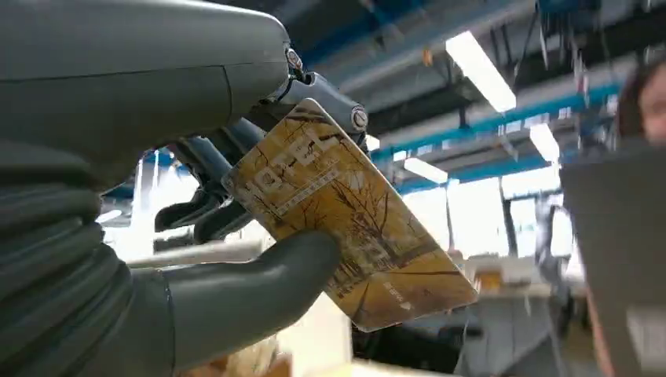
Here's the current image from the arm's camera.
The camera sees the spot at x=589, y=206 at a depth of 8.4 in.
The distance between the lens and the spot at x=600, y=221 is 8.3 in.
Seen from the camera, the spot at x=606, y=242 lies at a depth of 8.3 in.
The spot at x=617, y=173 has a depth from the camera of 8.1 in.
A string stretched from the spot at x=589, y=206 to the spot at x=606, y=242 would measure 0.9 in.
The distance from the camera to the spot at x=576, y=197 is 8.5 in.
